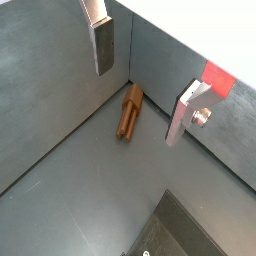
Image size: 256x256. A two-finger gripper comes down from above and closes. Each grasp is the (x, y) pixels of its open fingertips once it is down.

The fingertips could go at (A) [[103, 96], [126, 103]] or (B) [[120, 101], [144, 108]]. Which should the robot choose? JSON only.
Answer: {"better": "B", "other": "finger_hits_object"}

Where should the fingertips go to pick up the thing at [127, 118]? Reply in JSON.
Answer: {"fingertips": [[117, 106], [143, 117]]}

